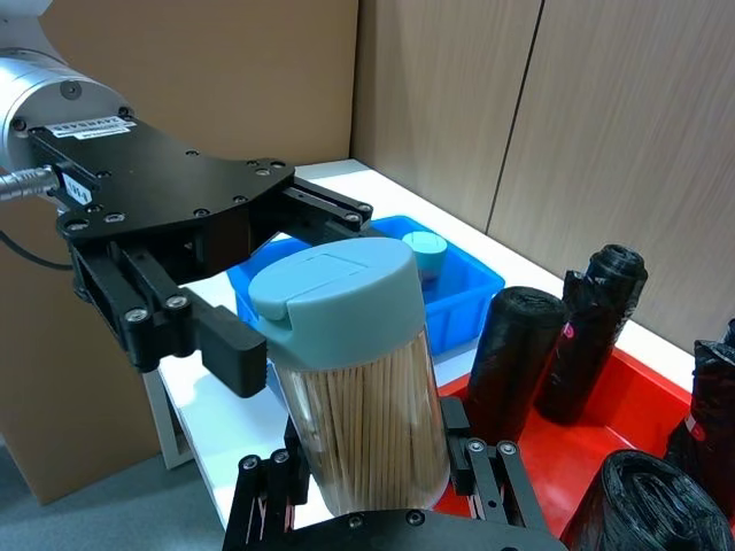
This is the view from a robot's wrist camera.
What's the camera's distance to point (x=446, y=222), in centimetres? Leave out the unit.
73.3
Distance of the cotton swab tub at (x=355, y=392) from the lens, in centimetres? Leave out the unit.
11.1
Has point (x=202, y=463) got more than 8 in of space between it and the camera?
yes
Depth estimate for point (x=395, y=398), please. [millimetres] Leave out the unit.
115
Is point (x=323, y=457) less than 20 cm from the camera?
yes
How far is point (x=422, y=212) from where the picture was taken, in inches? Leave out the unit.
29.8
